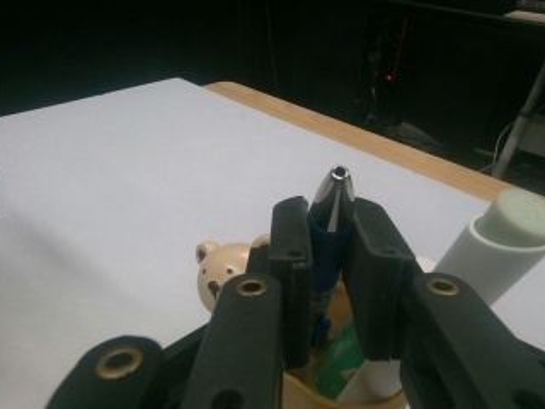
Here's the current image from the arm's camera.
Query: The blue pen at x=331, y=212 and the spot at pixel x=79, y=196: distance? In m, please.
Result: It's about 0.28 m.
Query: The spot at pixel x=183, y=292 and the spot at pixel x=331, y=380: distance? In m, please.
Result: It's about 0.13 m.
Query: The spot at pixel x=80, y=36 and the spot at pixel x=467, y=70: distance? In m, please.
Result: It's about 1.49 m.
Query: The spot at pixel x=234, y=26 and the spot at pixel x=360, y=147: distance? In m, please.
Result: It's about 1.05 m.
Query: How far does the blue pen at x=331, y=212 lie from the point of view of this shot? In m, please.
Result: Roughly 0.09 m from the viewpoint.
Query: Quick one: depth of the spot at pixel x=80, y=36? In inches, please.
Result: About 38 in from the camera.
